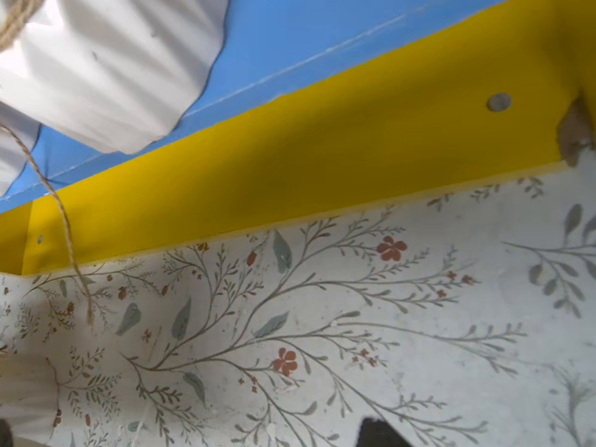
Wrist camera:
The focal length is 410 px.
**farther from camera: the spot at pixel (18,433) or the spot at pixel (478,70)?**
The spot at pixel (18,433) is the more distant one.

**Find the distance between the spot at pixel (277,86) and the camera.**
Roughly 146 mm.

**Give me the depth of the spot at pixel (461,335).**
235 mm.

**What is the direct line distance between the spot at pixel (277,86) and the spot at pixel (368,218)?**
About 139 mm.

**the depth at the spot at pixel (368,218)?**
270 mm, roughly.

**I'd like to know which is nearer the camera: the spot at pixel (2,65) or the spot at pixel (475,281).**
The spot at pixel (2,65).

